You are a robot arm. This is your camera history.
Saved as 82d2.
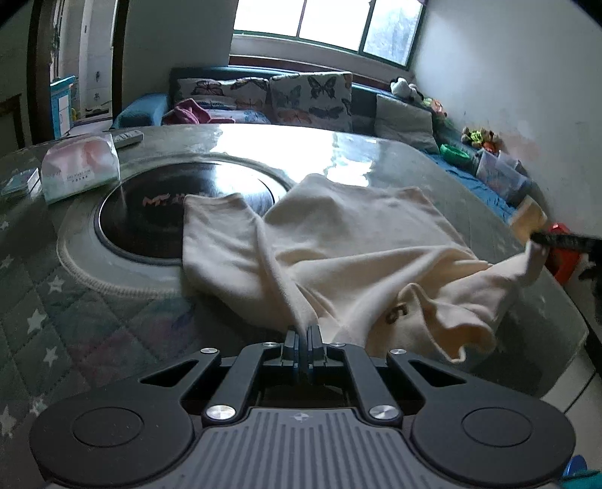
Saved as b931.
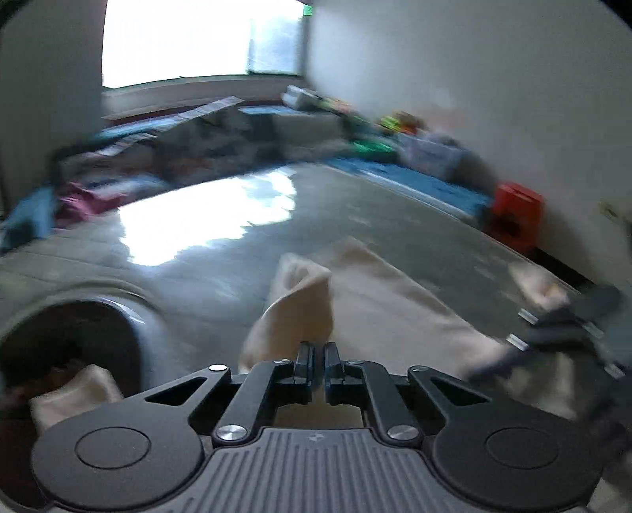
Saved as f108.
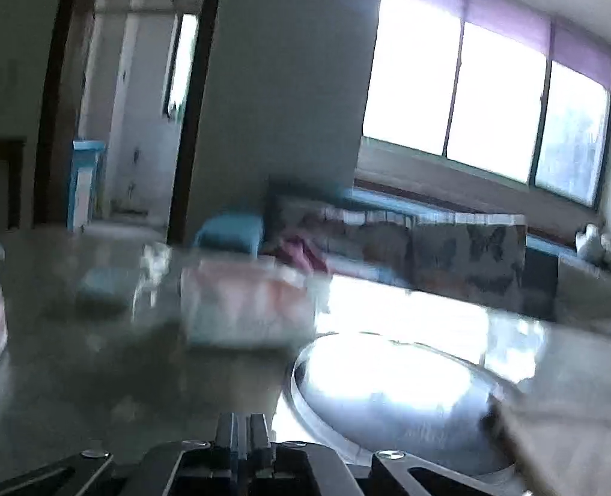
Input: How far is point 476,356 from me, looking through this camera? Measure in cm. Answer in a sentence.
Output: In camera coordinates, point 476,356 has a depth of 52.3cm.
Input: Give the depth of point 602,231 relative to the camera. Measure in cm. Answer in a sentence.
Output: The depth of point 602,231 is 291.1cm.
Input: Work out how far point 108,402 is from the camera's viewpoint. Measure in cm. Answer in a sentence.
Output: Relative to the camera, point 108,402 sits at a depth of 27.8cm.
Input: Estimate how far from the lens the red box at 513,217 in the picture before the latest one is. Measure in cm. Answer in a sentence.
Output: Looking through the camera, the red box at 513,217 in the picture before the latest one is about 146.0cm away.
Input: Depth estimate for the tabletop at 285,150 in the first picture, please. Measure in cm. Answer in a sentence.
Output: The estimated depth of the tabletop at 285,150 in the first picture from the camera is 48.9cm.
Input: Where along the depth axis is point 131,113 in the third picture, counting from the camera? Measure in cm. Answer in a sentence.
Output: Relative to the camera, point 131,113 in the third picture sits at a depth of 406.6cm.
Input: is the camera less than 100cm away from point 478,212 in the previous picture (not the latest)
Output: No.
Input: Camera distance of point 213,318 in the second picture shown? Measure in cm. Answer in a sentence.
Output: The estimated depth of point 213,318 in the second picture shown from the camera is 23.5cm.
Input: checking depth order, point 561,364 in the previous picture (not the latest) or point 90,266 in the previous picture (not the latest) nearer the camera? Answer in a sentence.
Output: Comparing point 561,364 in the previous picture (not the latest) and point 90,266 in the previous picture (not the latest), the smaller distance from the camera belongs to point 561,364 in the previous picture (not the latest).
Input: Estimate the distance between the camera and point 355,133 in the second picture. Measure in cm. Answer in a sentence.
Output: The distance between the lens and point 355,133 in the second picture is 232.8cm.
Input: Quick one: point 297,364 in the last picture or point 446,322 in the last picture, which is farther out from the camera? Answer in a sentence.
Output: Of point 446,322 in the last picture and point 297,364 in the last picture, the more remote from the camera is point 446,322 in the last picture.
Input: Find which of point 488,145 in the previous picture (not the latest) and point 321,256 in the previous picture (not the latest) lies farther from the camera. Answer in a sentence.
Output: Comparing point 321,256 in the previous picture (not the latest) and point 488,145 in the previous picture (not the latest), the more distant object is point 488,145 in the previous picture (not the latest).
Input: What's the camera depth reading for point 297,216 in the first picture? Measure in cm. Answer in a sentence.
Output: The photo places point 297,216 in the first picture at a depth of 32.0cm.
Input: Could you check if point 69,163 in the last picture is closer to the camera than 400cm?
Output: Yes.
